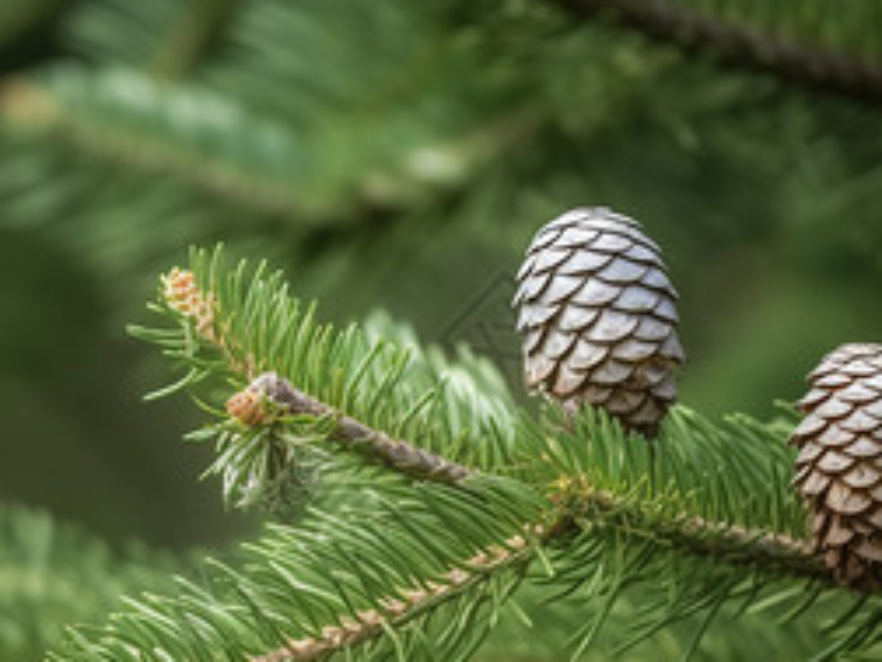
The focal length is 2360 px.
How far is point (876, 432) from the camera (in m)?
0.485
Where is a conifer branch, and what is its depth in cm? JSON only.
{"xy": [295, 649], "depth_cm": 48.9}
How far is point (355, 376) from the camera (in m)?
0.491
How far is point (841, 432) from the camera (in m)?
0.488
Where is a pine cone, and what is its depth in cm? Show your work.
Pixel: (866, 464)
Edge pixels: (859, 345), (876, 583)
Size in the image = √((876 - 859)² + (583 - 345)²) = 239 px
Actual size ≈ 4.9 cm
Depth = focal length × actual size / size in the image = 2360 × 4.9 / 239 = 48.4 cm
